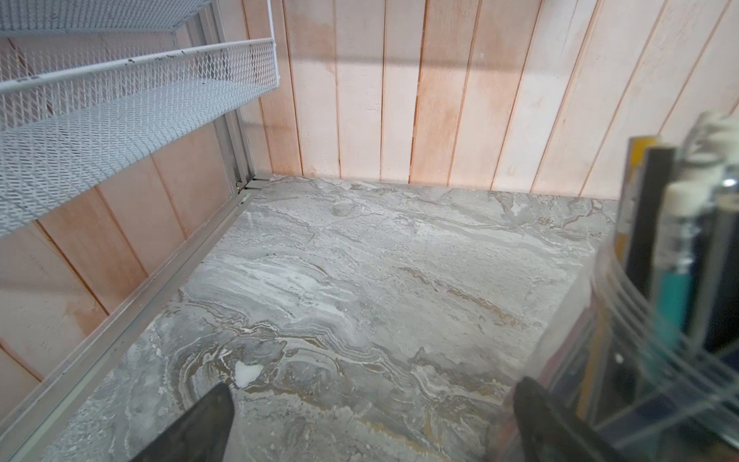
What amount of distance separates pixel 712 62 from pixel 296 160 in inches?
22.19

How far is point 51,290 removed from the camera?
0.822 ft

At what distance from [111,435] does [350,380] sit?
0.152 meters

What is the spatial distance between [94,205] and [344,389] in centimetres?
28.2

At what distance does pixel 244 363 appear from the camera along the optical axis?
216 mm

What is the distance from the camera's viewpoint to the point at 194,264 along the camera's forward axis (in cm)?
29.9

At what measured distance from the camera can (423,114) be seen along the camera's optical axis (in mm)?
403

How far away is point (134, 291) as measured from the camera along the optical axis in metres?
0.316

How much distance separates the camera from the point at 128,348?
0.754ft

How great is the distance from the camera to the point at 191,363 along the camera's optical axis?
0.218 meters

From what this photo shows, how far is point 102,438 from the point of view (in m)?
0.183

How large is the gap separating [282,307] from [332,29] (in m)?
0.326

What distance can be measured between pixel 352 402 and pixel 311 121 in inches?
14.11

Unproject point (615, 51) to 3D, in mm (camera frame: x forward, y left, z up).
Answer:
(343, -307, 210)

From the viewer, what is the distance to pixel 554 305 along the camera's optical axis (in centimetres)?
25.2

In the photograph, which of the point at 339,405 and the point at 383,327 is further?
the point at 383,327

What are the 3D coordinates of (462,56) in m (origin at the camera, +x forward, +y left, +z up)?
(0.361, -0.121, 0.211)

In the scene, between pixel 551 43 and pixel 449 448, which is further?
pixel 551 43

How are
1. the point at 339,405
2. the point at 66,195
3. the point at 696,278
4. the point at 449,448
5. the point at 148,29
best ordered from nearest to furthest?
the point at 696,278, the point at 66,195, the point at 449,448, the point at 339,405, the point at 148,29

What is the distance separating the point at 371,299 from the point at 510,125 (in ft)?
1.035

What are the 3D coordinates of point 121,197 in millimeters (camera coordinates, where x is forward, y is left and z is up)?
(295, 253, 32)

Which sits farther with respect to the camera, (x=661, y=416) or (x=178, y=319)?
(x=178, y=319)

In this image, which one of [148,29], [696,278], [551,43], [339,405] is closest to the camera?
[696,278]
